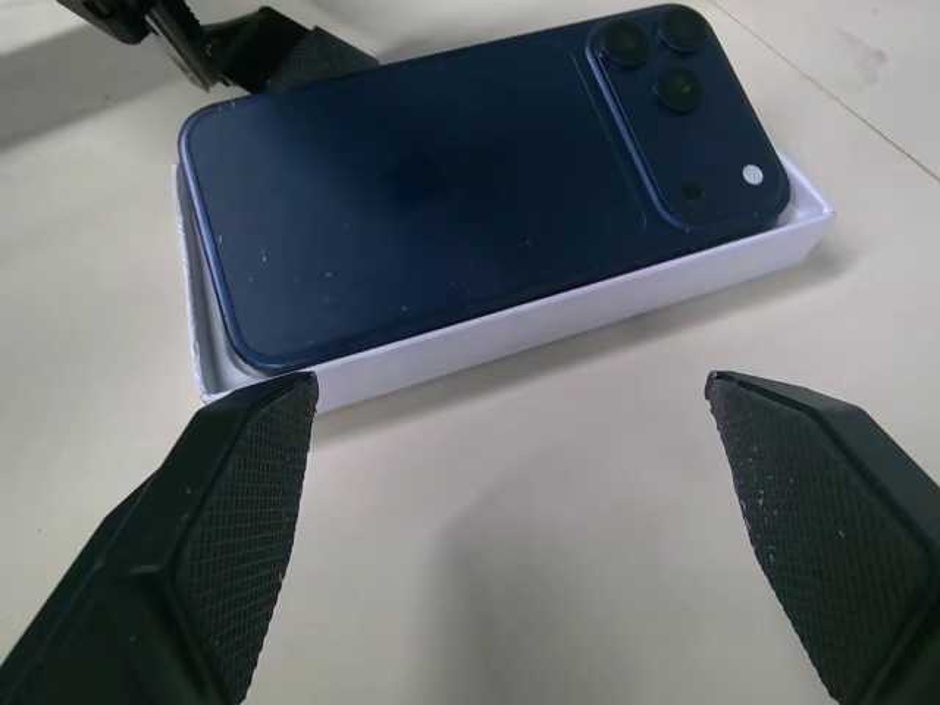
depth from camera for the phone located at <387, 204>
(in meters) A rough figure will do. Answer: ~0.16 meters.
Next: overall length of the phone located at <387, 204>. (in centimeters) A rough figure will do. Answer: ~17 centimeters.
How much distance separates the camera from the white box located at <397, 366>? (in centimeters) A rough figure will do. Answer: ~16 centimeters.
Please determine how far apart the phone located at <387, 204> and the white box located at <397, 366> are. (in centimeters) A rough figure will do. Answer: ~4 centimeters.
